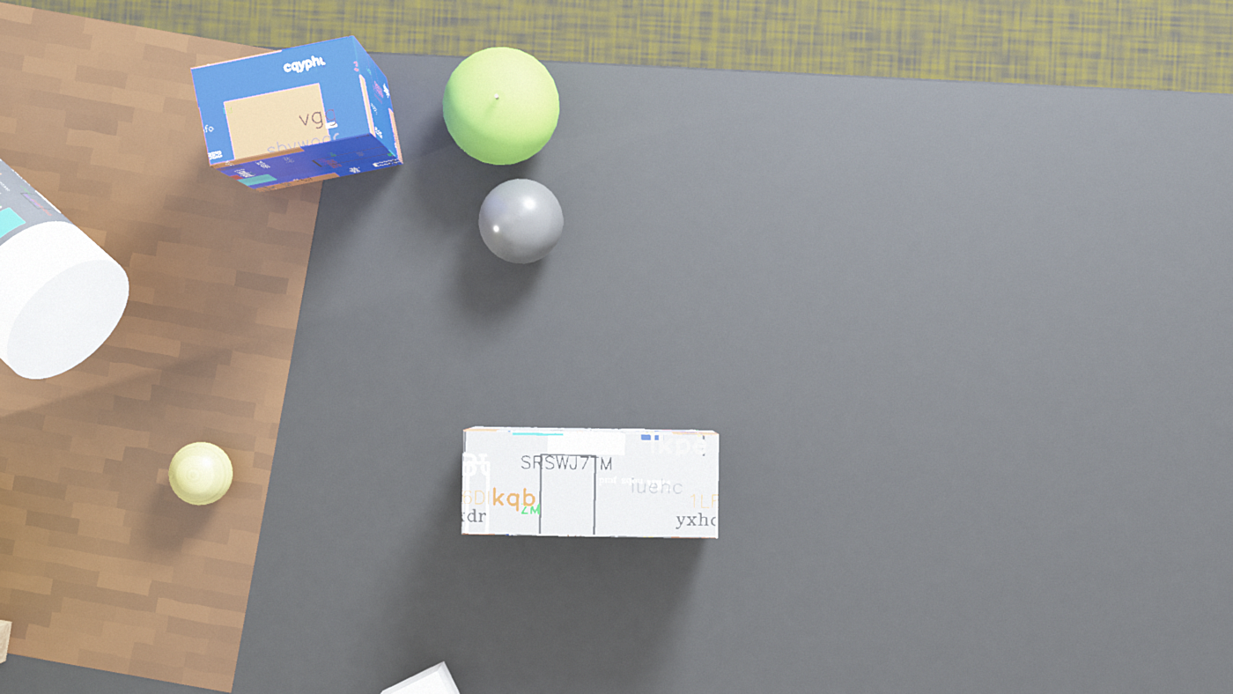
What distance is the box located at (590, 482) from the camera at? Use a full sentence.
The box located at (590, 482) lies at roughly 1.2m from the camera.
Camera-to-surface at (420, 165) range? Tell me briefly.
The surface at (420, 165) lies at roughly 1.3m from the camera.
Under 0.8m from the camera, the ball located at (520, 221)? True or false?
False
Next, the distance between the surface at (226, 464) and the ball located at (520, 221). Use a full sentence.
Taking depth into account, the surface at (226, 464) and the ball located at (520, 221) are 0.3m apart.
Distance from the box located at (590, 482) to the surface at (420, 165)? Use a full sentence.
Taking depth into account, the surface at (420, 165) and the box located at (590, 482) are 0.3m apart.
